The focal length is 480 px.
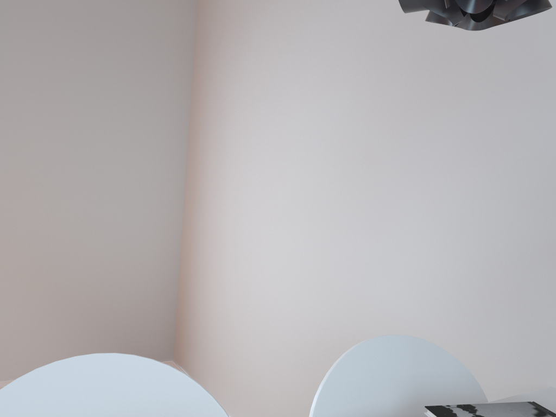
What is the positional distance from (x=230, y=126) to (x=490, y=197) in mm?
1494

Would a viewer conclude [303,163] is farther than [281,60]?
No

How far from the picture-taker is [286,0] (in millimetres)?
2018

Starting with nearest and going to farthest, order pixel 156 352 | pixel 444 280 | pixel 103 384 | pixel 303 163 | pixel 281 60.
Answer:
1. pixel 103 384
2. pixel 444 280
3. pixel 303 163
4. pixel 281 60
5. pixel 156 352

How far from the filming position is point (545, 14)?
1.07m

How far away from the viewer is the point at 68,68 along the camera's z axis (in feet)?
8.41

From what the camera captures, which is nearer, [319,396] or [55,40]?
[319,396]

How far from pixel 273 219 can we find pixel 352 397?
47.4 inches

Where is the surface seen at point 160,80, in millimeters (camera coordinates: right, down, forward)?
(-601, -721, 2819)

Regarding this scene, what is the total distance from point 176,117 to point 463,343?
7.03 feet

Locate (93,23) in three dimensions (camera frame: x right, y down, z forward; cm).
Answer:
(-92, -98, 261)

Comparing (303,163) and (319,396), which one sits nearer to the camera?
(319,396)

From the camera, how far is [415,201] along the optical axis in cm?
136

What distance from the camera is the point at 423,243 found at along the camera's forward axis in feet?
4.36

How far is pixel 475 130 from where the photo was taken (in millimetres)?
1207

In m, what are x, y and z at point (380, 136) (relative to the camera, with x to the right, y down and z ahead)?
(0.36, -0.21, 1.50)

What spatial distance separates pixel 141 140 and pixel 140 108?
0.18 meters

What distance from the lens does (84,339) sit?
2.68m

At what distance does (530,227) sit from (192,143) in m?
2.09

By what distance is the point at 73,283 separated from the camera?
2.64 m

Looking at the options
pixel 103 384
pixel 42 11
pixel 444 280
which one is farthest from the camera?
pixel 42 11

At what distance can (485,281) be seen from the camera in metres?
1.16

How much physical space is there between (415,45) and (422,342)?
2.83 feet
